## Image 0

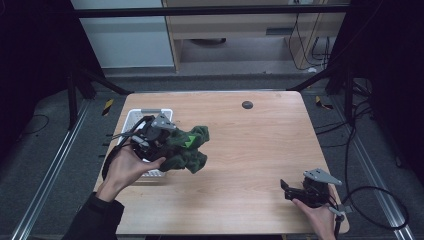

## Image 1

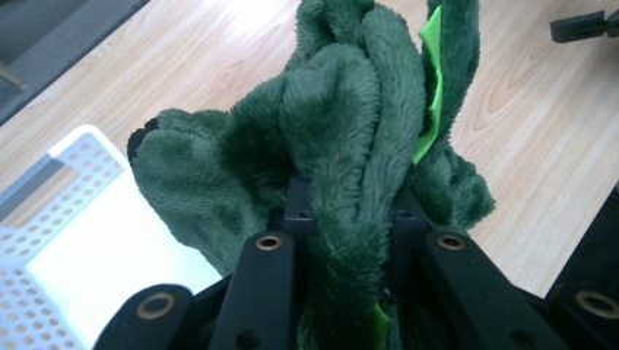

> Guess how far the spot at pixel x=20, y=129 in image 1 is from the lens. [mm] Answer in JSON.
{"answer_mm": 403}
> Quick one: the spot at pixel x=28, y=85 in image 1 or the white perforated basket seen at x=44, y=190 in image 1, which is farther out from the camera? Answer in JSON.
{"answer": "spot at pixel x=28, y=85 in image 1"}
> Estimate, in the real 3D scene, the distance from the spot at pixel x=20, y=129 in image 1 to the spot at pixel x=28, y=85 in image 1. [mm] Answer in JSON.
{"answer_mm": 770}
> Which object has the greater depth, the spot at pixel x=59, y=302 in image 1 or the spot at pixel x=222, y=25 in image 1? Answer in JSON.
{"answer": "spot at pixel x=222, y=25 in image 1"}
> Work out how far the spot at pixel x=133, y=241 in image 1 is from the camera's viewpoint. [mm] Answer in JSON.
{"answer_mm": 336}
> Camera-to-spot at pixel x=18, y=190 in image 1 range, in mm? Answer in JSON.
{"answer_mm": 288}
